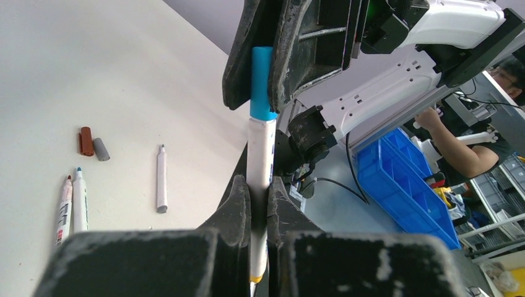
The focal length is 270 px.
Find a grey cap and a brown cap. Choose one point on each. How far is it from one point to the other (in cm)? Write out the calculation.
Grey cap: at (100, 149), depth ~ 34.6 cm
Brown cap: at (86, 141), depth ~ 33.9 cm
Offset in the image plane ~ 1.8 cm
Depth offset = 34.6 - 33.9 = 0.7 cm
Distance = sqrt(offset in the image plane**2 + depth offset**2) = sqrt(1.8**2 + 0.7**2) = 1.9 cm
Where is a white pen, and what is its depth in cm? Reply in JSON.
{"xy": [261, 155], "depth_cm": 11.8}
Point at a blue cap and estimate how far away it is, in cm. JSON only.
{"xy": [262, 83], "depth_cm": 10.9}
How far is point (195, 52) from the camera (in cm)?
62.5
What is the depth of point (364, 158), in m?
0.822
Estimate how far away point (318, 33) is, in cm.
14.8
